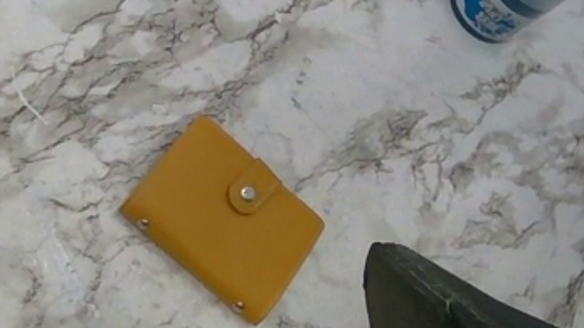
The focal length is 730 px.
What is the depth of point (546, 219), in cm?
54.7
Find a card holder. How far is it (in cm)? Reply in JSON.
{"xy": [214, 206], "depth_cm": 42.3}
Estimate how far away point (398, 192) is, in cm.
50.2
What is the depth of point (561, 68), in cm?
61.2
